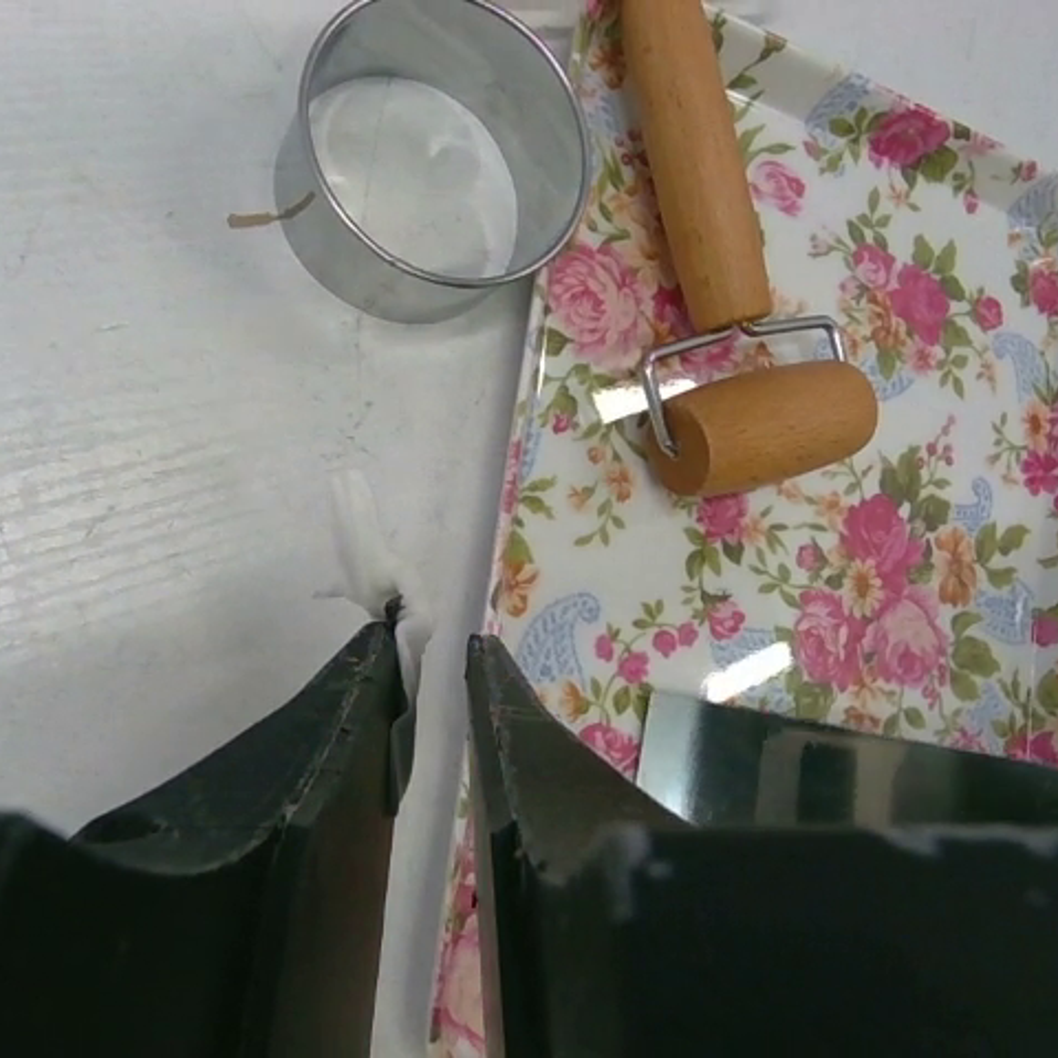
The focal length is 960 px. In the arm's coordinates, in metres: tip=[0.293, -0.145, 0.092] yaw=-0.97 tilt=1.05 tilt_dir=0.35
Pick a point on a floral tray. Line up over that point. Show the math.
Floral tray: at (887, 583)
Going straight down, the gripper lands at: (308, 649)
Offset right in the image ≈ 0.176 m
Offset up in the image ≈ 0.020 m
Image right, in the arm's axes = (cos(yaw), sin(yaw)) = (cos(-0.97), sin(-0.97)) = (0.565, -0.825)
Image up, in the arm's axes = (-sin(yaw), cos(yaw)) = (0.825, 0.565)
Move = offset right × image right + offset up × image up = 0.176 × (0.565, -0.825) + 0.020 × (0.825, 0.565) = (0.116, -0.134) m
New position = tip + move = (0.293, -0.145) + (0.116, -0.134) = (0.409, -0.279) m
Distance to move = √(0.116² + (-0.134)²) = 0.177 m
Lined up to begin with (within 0.02 m)? 0.177 ≥ 0.02, so no
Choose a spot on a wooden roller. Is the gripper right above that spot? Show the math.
Wooden roller: at (763, 424)
Going straight down, the gripper lands at: (308, 649)
Offset right in the image ≈ 0.107 m
Offset up in the image ≈ 0.057 m
Image right, in the arm's axes = (cos(yaw), sin(yaw)) = (cos(-0.97), sin(-0.97)) = (0.565, -0.825)
Image up, in the arm's axes = (-sin(yaw), cos(yaw)) = (0.825, 0.565)
Move = offset right × image right + offset up × image up = 0.107 × (0.565, -0.825) + 0.057 × (0.825, 0.565) = (0.107, -0.056) m
New position = tip + move = (0.293, -0.145) + (0.107, -0.056) = (0.400, -0.201) m
Distance to move = √(0.107² + (-0.056)²) = 0.121 m
Lined up (within 0.02 m)? 0.121 ≥ 0.02, so no
